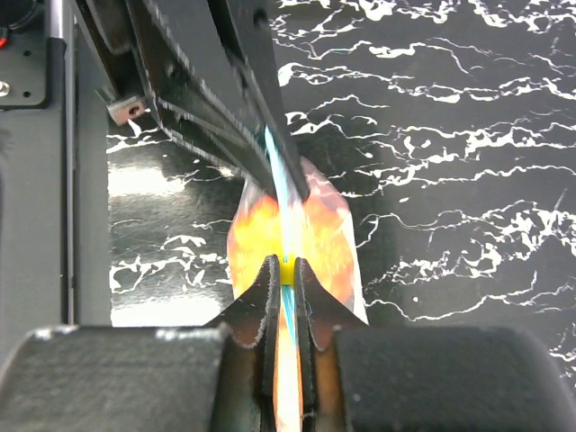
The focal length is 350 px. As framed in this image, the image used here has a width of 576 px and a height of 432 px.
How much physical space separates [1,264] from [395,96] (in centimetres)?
41.1

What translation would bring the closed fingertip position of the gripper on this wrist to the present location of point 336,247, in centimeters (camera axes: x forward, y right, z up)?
(4.2, 2.6, 0.4)

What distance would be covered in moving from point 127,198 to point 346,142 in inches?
8.77

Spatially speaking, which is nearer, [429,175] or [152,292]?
[152,292]

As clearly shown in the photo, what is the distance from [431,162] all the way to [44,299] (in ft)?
1.299

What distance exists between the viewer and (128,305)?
12.34 inches

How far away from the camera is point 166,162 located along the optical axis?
1.103ft

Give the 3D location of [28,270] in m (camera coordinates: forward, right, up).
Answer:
(0.302, -0.229, -0.044)

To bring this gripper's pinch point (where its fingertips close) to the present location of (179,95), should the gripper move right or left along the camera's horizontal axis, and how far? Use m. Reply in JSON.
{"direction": "left", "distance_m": 0.047}

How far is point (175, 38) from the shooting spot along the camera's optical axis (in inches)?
4.66

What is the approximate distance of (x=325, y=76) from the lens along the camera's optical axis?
1.229 feet

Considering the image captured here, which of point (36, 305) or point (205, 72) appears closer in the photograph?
point (205, 72)

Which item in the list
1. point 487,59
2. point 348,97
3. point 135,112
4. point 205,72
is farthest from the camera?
point 487,59

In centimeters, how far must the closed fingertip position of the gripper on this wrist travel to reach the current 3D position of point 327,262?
4.2

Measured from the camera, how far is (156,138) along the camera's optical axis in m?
0.337

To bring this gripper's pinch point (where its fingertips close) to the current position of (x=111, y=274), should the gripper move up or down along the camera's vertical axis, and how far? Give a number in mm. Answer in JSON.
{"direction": "down", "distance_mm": 30}

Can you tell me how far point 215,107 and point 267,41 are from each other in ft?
0.110

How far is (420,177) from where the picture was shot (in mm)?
376

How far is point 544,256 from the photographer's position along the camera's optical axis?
38.6cm

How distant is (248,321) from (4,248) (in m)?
0.324

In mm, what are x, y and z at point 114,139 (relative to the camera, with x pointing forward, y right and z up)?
(331, -168, 76)

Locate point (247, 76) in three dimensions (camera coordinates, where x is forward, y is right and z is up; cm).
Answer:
(14.1, -1.8, 5.7)

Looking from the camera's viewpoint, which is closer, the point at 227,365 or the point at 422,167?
the point at 227,365

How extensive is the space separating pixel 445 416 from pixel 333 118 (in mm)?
363

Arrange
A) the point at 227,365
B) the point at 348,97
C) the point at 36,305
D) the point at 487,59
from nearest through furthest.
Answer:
the point at 227,365 → the point at 36,305 → the point at 348,97 → the point at 487,59

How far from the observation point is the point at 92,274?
1.031 ft

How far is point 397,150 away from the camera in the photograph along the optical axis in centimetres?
37.6
